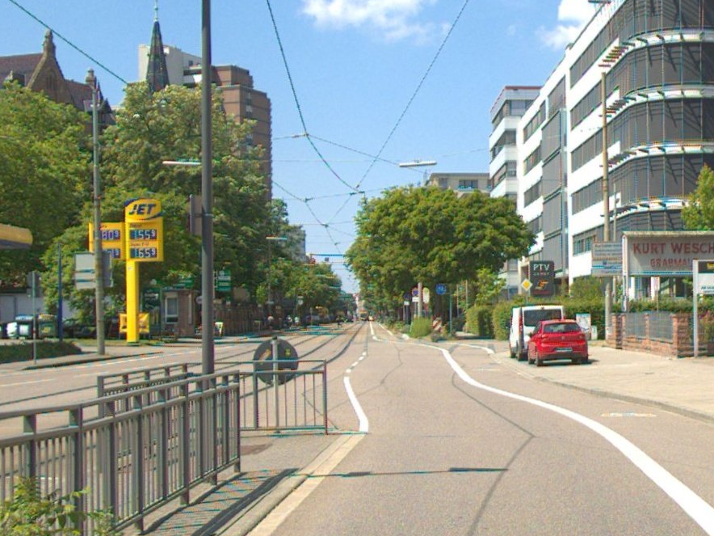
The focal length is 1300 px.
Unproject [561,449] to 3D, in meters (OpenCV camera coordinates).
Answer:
(2.36, 2.01, 14.92)

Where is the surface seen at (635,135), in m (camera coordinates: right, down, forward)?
(16.52, -7.59, 76.76)

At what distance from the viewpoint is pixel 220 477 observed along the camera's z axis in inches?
476

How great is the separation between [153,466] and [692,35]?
228ft

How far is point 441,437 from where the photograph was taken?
54.0ft

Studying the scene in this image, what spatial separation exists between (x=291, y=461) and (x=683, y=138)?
211ft

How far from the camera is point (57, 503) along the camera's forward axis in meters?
6.97

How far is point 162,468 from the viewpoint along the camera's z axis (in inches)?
395

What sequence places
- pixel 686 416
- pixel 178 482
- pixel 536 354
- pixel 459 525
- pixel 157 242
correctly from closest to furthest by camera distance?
pixel 459 525
pixel 178 482
pixel 686 416
pixel 536 354
pixel 157 242

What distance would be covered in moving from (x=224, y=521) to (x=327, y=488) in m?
2.15

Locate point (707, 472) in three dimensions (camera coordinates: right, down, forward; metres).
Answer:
(3.44, 1.93, 12.53)

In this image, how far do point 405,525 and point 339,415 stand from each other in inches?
448

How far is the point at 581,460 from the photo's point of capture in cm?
1371

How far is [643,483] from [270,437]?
652cm

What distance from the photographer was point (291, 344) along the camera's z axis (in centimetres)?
1772

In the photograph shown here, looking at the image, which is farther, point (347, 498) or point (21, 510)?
point (347, 498)

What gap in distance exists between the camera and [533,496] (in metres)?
10.9

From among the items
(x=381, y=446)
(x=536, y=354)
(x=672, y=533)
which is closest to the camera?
(x=672, y=533)

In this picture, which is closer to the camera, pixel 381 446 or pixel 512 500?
pixel 512 500

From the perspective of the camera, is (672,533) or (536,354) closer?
(672,533)

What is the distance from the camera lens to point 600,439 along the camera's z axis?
16.2 m

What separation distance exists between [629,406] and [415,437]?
706 cm

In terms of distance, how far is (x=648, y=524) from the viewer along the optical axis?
937cm
